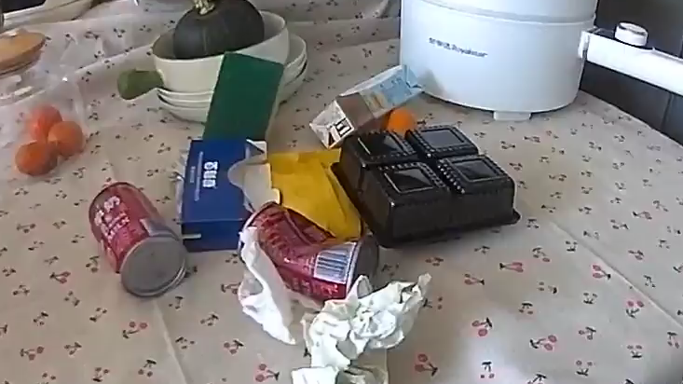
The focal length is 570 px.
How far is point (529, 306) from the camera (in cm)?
37.4
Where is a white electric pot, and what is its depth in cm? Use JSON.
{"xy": [487, 24], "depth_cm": 54.0}
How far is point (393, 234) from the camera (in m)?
0.390
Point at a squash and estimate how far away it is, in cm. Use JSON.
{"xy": [219, 34], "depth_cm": 53.9}
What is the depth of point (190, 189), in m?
0.424
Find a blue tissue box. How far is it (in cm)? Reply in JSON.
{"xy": [214, 192], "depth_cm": 42.6}
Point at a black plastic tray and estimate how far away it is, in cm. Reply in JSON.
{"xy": [429, 183], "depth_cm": 39.9}
